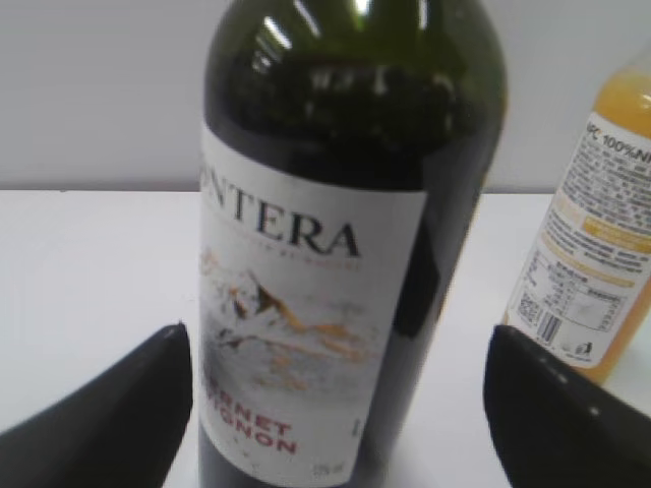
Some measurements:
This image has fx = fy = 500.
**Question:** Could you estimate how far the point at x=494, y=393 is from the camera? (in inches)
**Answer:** 4.5 inches

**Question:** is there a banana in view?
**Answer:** no, there isn't one.

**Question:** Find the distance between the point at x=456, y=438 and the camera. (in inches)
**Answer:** 8.3 inches

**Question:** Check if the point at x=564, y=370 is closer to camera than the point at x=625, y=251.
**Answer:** yes

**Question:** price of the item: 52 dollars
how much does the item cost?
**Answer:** 52 dollars

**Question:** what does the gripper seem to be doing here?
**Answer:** it looks like it's lining up to grab the wine bottle.

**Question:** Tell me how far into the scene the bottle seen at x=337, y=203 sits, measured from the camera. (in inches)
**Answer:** 3.3 inches

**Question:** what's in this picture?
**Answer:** a dark green wine bottle with a white label stands on a white surface between two dark gripper fingers, with a bottle of orange-yellow liquid off to the right.

